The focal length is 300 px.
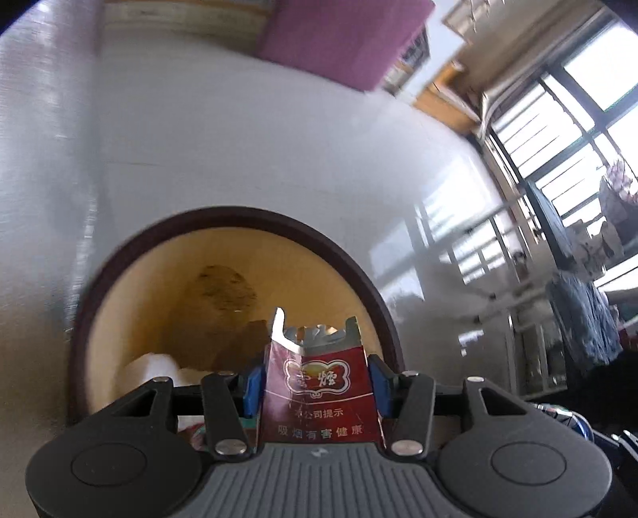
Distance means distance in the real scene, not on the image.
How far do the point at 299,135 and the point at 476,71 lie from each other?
193.9cm

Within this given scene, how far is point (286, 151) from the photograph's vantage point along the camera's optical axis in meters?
1.046

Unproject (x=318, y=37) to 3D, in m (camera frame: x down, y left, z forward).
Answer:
(-1.153, 0.002, 1.229)

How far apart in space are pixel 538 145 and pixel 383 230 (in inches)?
68.87

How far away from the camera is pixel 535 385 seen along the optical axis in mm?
1047

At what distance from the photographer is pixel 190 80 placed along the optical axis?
1.031 metres

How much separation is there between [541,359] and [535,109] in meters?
1.913

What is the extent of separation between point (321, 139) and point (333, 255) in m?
1.053

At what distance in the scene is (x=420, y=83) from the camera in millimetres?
1700

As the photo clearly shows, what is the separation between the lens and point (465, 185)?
1633mm

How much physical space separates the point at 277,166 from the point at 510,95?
2.160m

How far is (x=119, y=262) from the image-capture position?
6.34 inches

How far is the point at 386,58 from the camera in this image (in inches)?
53.93

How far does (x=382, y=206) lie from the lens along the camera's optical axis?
1.136m

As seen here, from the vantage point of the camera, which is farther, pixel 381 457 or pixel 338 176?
pixel 338 176

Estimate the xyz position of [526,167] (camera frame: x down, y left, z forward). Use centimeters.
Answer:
(-75.3, -157.9, 182.1)

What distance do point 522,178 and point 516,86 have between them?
0.802m

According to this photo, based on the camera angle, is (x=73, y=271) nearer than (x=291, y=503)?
No

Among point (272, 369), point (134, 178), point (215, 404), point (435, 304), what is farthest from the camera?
point (435, 304)

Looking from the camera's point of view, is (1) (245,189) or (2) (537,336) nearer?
(1) (245,189)

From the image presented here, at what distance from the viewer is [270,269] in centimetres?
25.6

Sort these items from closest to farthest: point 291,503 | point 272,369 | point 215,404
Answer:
point 291,503, point 215,404, point 272,369

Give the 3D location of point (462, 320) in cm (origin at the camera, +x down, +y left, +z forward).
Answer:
(23.3, -56.7, 106.4)
